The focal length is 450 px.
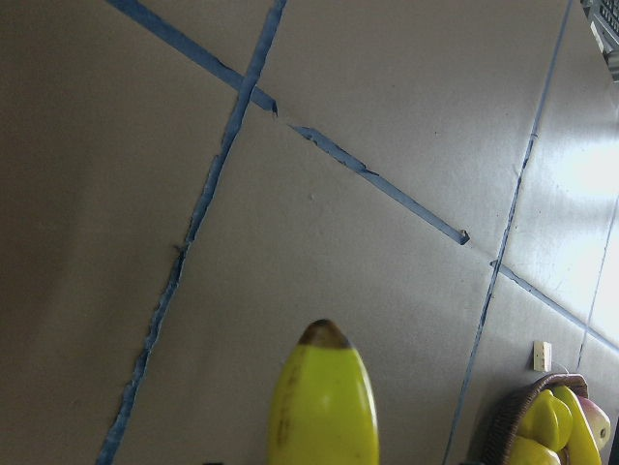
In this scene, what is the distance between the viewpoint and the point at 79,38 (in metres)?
0.220

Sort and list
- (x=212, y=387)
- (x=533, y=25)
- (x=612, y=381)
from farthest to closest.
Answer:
(x=612, y=381), (x=533, y=25), (x=212, y=387)

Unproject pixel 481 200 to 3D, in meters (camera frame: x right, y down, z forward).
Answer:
(0.190, -0.039, 0.501)

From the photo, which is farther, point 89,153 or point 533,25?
point 533,25

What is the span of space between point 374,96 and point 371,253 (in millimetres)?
130

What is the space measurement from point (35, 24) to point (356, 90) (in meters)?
0.219

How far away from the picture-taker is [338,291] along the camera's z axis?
36.4cm

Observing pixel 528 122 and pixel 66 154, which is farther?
pixel 528 122

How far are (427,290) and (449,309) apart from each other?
0.052 metres

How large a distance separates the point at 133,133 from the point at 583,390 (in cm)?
75.4

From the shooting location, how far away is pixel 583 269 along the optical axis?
29.86 inches

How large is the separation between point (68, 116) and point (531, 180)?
1.776 ft

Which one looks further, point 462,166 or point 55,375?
point 462,166

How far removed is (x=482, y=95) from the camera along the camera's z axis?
47.7 centimetres

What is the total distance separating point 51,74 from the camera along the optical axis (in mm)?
214

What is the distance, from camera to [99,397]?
0.809 ft

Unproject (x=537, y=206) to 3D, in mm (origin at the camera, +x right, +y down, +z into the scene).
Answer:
(304, -38, 601)

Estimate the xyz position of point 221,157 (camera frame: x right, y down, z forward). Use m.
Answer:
(-0.055, -0.048, 0.280)

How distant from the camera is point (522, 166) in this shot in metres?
0.559

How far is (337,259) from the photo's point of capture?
0.359 meters

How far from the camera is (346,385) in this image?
0.138 metres

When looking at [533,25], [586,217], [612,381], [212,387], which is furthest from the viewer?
[612,381]

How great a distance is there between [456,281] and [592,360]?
55.9 centimetres
